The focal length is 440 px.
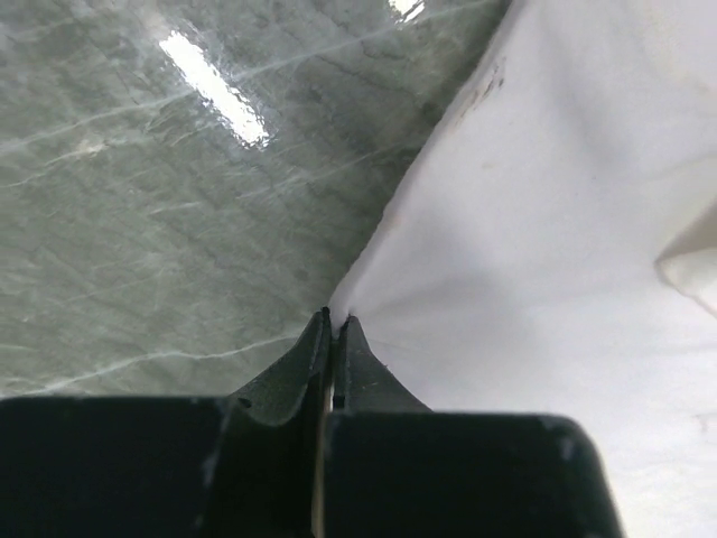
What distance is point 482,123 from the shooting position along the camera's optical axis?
0.147 m

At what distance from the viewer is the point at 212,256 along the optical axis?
170 mm

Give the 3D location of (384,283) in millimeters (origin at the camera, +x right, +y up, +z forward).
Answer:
(11, -4, 176)

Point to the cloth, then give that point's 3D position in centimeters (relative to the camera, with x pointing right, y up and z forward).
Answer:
(538, 247), at (7.1, 1.0, 17.0)

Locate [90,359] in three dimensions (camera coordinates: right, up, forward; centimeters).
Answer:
(-11.9, -3.9, 19.3)

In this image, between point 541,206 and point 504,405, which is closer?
point 541,206

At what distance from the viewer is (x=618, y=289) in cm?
18.2

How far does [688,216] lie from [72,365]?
26.4 centimetres

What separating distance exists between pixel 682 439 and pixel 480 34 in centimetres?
23.6

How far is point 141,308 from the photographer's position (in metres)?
0.181

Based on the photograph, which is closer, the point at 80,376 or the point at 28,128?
the point at 28,128

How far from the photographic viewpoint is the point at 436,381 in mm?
205

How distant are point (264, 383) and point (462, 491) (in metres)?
0.063

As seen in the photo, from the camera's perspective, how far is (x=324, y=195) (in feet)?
0.521

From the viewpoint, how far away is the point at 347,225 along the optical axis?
0.542ft

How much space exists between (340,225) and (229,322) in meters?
0.065

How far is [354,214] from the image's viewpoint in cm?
16.3

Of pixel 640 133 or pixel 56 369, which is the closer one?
pixel 640 133
